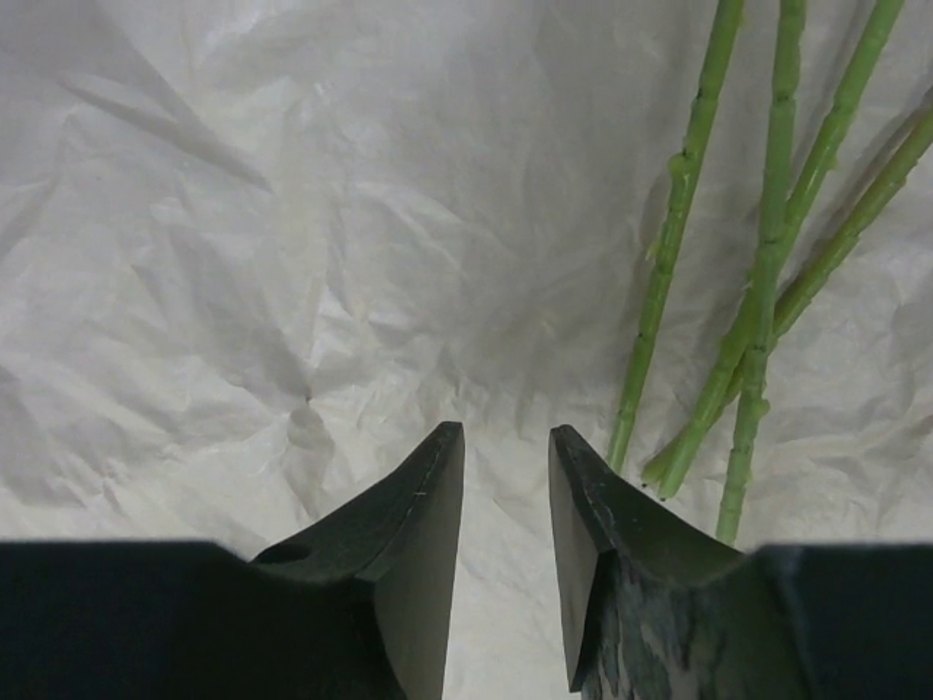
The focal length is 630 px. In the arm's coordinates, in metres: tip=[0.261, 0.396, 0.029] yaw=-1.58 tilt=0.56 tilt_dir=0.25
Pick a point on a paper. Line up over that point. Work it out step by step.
Paper: at (273, 218)
Spot straight below the gripper: (516, 406)
Offset right in the picture: about -0.058 m
Offset up in the picture: about 0.048 m
Picture right, in the arm's axes = (cos(yaw), sin(yaw)) = (cos(-1.58), sin(-1.58)) = (-0.009, -1.000)
Picture up, in the arm's axes = (-sin(yaw), cos(yaw)) = (1.000, -0.009)
Move = offset right * picture right + offset up * picture up = -0.058 * (-0.009, -1.000) + 0.048 * (1.000, -0.009) = (0.049, 0.058) m
New position = tip + move = (0.261, 0.396) + (0.049, 0.058) = (0.310, 0.454) m
Distance to move = sqrt(0.049^2 + 0.058^2) = 0.076 m
Lined up before the move (within 0.02 m)? 0.076 >= 0.02, so no
